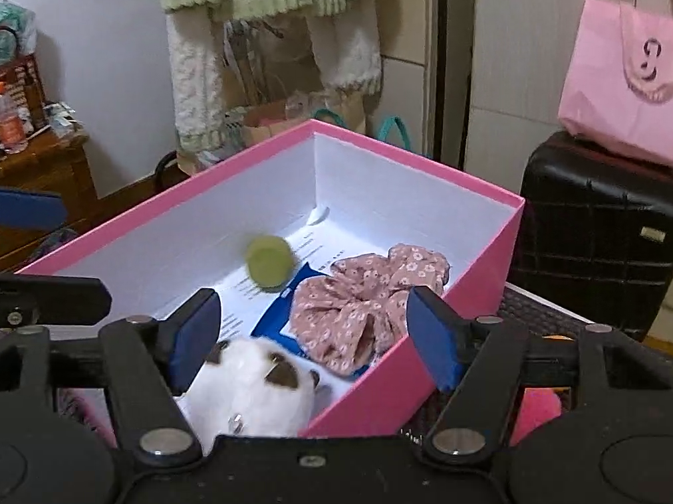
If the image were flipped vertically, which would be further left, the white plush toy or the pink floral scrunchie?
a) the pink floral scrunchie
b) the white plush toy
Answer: b
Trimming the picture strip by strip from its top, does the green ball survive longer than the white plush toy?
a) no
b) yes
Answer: a
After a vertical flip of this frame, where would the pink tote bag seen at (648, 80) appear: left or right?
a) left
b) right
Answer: b
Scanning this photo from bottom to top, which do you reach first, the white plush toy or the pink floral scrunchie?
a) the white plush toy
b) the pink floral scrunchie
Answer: a
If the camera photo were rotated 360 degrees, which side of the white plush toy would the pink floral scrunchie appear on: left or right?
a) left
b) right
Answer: b
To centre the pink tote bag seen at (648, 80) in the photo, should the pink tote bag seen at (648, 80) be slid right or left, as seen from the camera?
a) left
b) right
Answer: a
